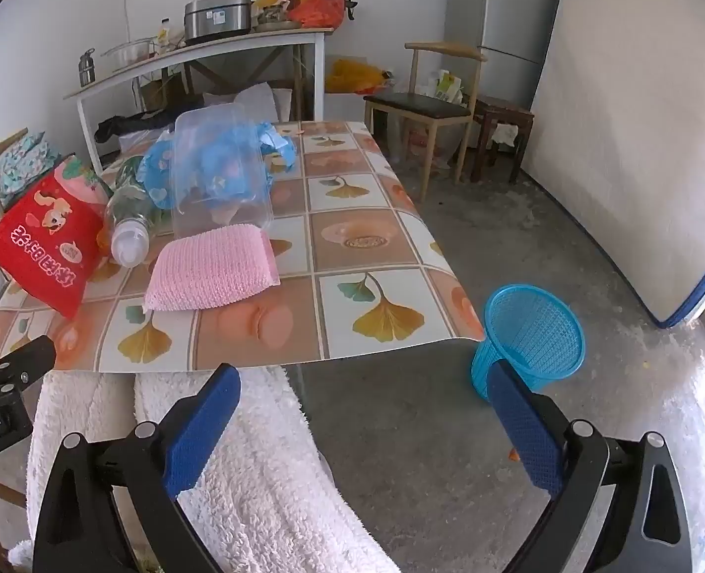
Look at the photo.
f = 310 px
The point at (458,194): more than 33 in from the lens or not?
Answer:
yes
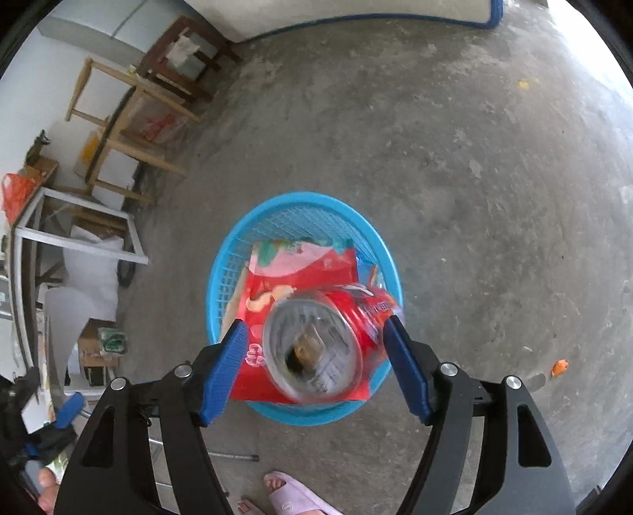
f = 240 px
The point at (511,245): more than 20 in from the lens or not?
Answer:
no
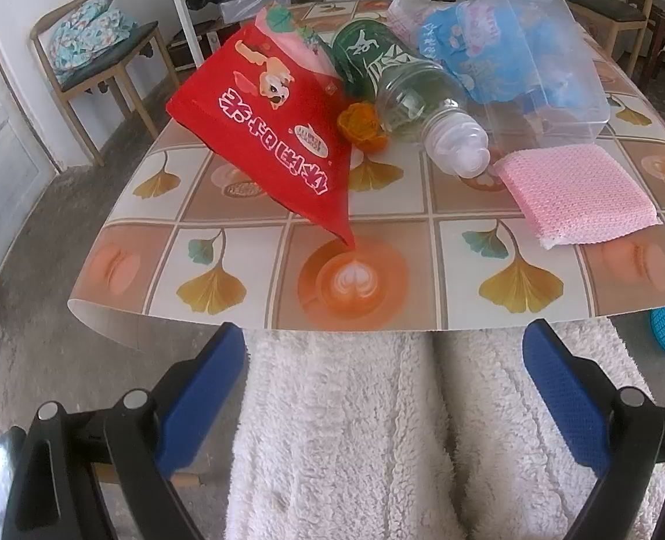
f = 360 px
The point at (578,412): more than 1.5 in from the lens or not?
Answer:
yes
